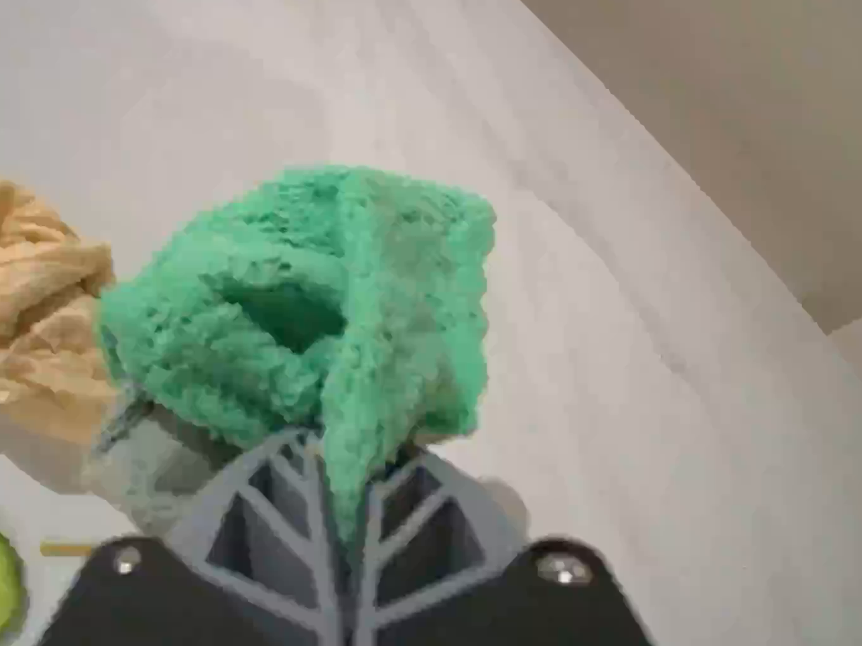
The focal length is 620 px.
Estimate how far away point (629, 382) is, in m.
0.349
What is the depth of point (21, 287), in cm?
13.6
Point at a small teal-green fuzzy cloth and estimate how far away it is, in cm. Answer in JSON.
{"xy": [322, 299], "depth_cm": 10.5}
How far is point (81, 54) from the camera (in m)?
0.229
